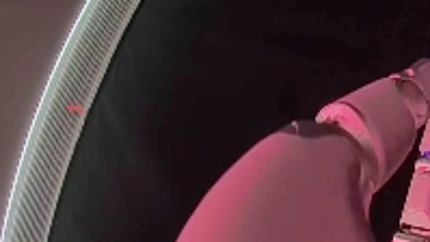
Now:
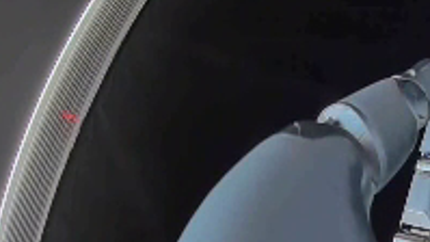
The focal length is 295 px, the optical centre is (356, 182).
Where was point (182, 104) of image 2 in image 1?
[187, 88]
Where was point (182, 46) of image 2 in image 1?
[185, 31]
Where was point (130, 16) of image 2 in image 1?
[131, 5]
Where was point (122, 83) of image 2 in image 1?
[125, 72]
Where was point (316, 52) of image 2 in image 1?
[320, 30]
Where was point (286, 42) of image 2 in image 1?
[289, 21]
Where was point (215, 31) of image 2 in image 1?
[217, 14]
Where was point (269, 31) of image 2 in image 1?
[272, 11]
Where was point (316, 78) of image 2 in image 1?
[321, 55]
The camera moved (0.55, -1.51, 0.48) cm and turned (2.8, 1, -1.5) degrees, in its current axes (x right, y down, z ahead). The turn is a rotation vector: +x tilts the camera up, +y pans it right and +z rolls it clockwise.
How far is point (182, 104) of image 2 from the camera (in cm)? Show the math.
Match in image 1: (187, 88)
Lens distortion: too large to triangulate
Estimated depth ~ 81.3 cm
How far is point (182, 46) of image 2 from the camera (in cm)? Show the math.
Match in image 1: (185, 31)
Lens distortion: too large to triangulate
Estimated depth ~ 89.0 cm
